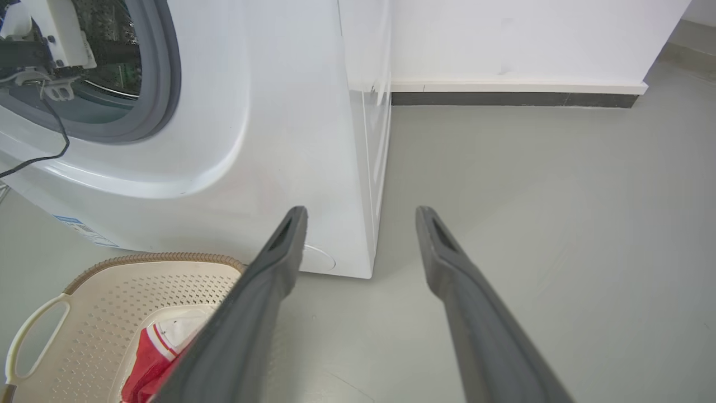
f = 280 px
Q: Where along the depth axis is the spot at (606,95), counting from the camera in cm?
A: ~72.9 centimetres
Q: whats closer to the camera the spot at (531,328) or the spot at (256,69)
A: the spot at (256,69)
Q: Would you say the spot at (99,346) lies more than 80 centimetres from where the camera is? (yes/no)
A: no
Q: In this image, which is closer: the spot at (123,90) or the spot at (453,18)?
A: the spot at (123,90)
